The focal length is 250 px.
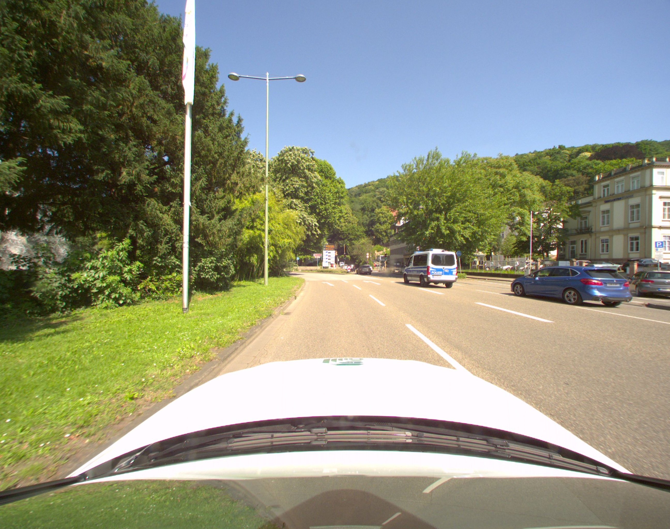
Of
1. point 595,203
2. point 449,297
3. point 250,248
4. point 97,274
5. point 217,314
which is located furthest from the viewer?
point 595,203

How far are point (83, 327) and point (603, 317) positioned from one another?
13156mm

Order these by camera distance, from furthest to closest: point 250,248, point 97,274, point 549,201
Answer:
point 549,201, point 250,248, point 97,274

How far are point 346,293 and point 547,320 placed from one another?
8.41 m

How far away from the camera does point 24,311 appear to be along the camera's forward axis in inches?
276

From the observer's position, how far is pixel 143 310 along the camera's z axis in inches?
283

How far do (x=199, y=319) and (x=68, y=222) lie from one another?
28.1 feet

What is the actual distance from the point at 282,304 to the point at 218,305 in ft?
6.47

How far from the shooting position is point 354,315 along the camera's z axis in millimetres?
7389

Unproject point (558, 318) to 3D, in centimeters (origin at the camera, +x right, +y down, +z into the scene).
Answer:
(585, 148, 669)

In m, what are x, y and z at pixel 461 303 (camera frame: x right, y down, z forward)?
(4.46, 1.48, 9.23)

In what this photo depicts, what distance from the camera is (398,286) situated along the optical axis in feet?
55.4

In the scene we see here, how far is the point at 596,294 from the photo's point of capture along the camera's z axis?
901 centimetres

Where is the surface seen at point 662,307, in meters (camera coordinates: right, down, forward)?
(12.18, 1.65, 9.46)

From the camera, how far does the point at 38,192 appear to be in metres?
10.3

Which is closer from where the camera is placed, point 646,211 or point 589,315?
point 589,315

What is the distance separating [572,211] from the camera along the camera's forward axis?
40.7 m

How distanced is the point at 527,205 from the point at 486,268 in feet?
36.9

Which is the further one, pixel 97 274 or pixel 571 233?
pixel 571 233

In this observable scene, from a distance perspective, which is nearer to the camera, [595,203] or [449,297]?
[449,297]

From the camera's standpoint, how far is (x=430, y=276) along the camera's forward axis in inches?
605

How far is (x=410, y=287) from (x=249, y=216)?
416 inches

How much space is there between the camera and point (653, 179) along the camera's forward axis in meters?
32.1
